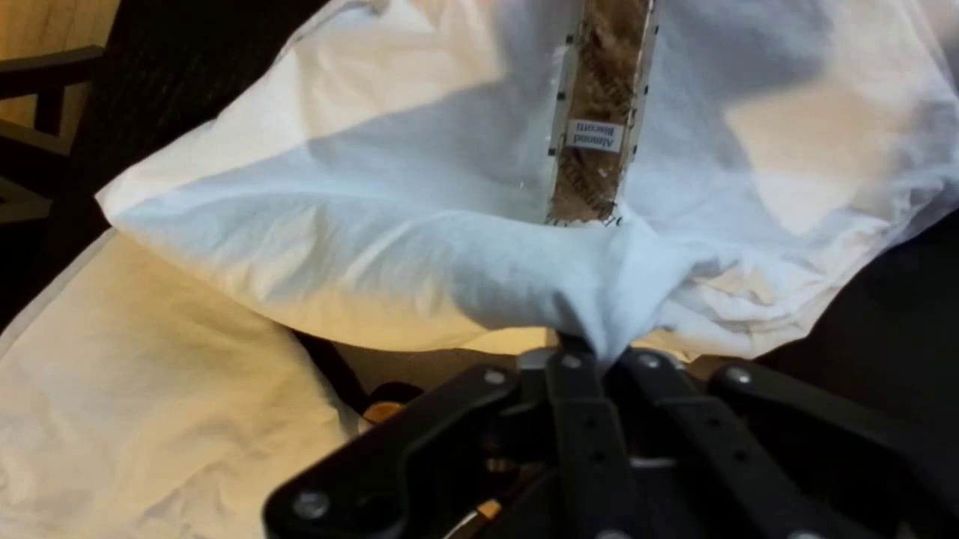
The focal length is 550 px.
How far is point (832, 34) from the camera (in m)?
0.230
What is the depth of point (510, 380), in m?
0.120
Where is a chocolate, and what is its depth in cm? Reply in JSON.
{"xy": [599, 88], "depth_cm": 22.9}
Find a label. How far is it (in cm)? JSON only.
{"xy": [596, 136], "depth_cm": 23.4}
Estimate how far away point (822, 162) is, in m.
0.248
